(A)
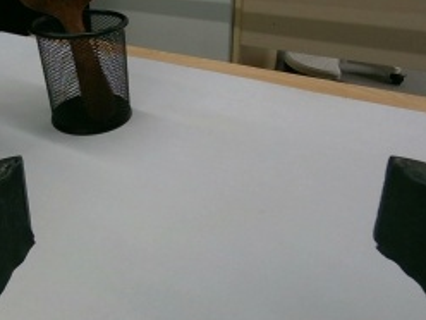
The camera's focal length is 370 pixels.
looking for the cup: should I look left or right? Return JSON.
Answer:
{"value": "left"}
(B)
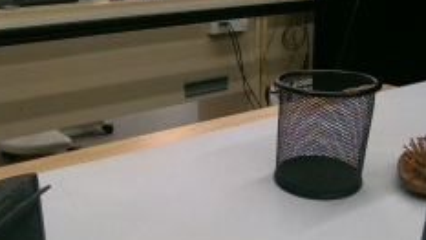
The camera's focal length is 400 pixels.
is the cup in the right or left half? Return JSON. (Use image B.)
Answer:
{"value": "right"}
